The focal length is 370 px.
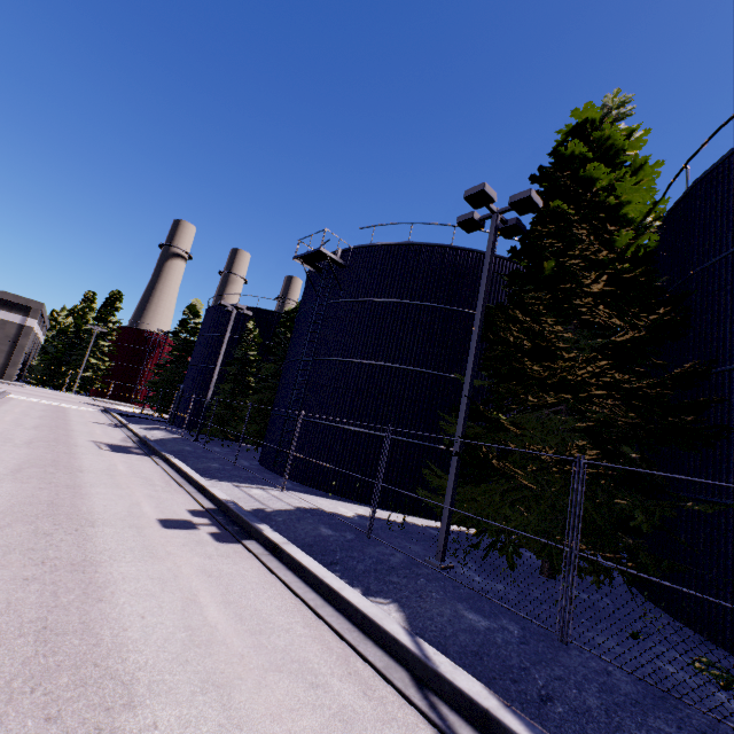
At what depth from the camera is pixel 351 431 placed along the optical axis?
53.8ft

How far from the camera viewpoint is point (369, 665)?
4.62m

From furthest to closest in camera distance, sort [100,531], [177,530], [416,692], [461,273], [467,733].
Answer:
1. [461,273]
2. [177,530]
3. [100,531]
4. [416,692]
5. [467,733]

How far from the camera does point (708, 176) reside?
1069 cm

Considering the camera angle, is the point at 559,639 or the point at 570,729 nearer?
the point at 570,729

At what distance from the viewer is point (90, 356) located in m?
54.8

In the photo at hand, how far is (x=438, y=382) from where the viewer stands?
52.7ft

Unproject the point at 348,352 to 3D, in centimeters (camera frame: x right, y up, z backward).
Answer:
(-91, 69, -1761)

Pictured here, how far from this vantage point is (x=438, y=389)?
1602 cm

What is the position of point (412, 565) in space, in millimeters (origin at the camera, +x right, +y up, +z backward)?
(1060, -4655, -8586)

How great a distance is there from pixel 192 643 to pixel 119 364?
6659 centimetres

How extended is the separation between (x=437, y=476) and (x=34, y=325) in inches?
2354

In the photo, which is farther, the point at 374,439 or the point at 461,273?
the point at 461,273

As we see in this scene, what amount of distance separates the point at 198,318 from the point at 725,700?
48.4 meters

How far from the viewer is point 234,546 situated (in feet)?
25.2

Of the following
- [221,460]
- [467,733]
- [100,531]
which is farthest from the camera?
[221,460]

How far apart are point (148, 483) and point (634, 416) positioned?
1353 cm

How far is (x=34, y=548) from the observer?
226 inches

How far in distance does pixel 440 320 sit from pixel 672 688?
1319 centimetres

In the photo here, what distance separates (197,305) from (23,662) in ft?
152

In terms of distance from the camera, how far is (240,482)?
1477cm

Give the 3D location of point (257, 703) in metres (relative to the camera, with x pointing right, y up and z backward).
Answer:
(-1.08, -3.33, -3.63)

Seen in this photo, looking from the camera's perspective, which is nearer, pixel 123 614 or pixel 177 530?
pixel 123 614
